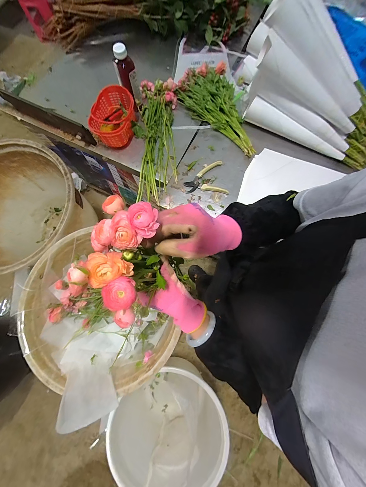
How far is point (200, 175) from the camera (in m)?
0.66
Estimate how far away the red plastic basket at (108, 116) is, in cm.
69.8
